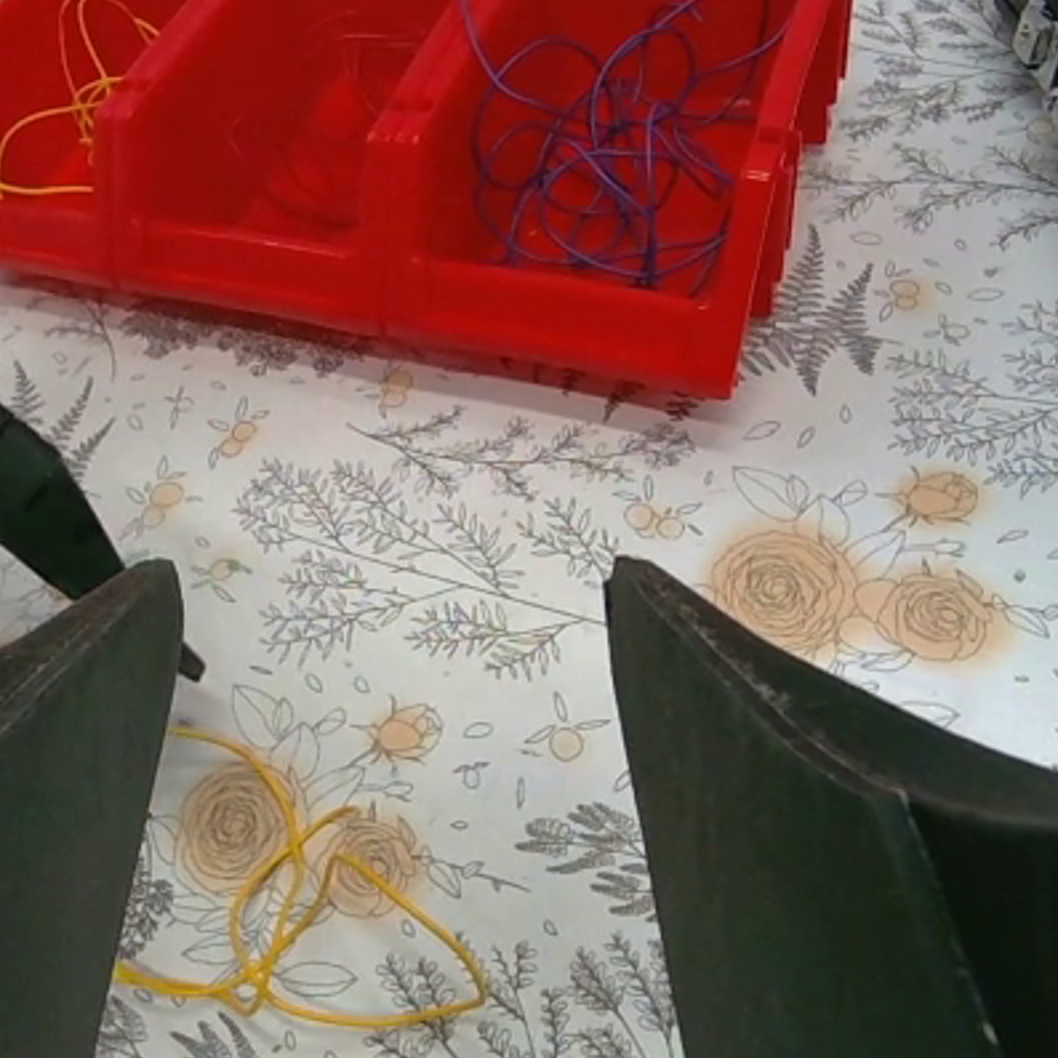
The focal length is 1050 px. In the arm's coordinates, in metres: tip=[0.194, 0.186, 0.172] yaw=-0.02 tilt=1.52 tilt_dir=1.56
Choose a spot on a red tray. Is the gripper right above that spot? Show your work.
Red tray: at (278, 166)
Spot straight below the gripper: (555, 883)
Offset right in the picture ~ -0.096 m
Offset up in the picture ~ 0.306 m
Picture right, in the arm's axes = (cos(yaw), sin(yaw)) = (cos(-0.02), sin(-0.02)) = (1.000, -0.020)
Picture up, in the arm's axes = (-sin(yaw), cos(yaw)) = (0.020, 1.000)
Move = offset right * picture right + offset up * picture up = -0.096 * (1.000, -0.020) + 0.306 * (0.020, 1.000) = (-0.090, 0.308) m
Target = tip + move = (0.194, 0.186) + (-0.090, 0.308) = (0.104, 0.494) m
Length of the move = sqrt((-0.090)**2 + 0.308**2) = 0.321 m
Lined up (within 0.02 m)? 0.321 >= 0.02, so no
